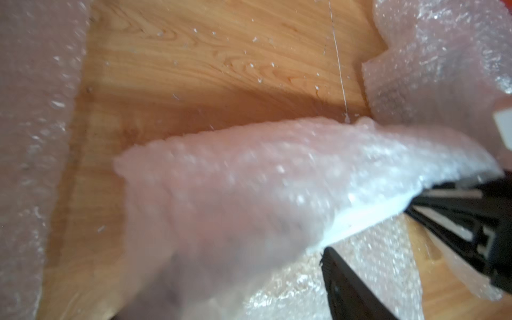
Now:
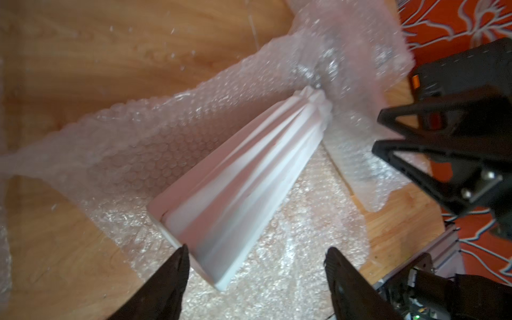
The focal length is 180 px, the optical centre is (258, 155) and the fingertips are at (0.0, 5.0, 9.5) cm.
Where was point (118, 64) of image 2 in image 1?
[196, 69]
